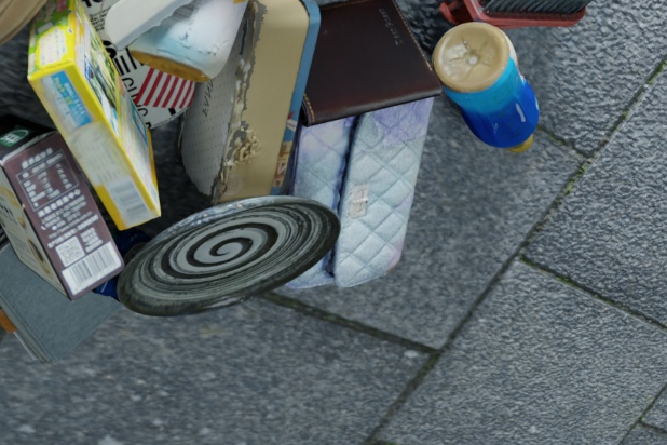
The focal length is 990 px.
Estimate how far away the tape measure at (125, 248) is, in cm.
76.1
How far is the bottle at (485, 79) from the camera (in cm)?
86.0
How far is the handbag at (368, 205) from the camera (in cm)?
83.4
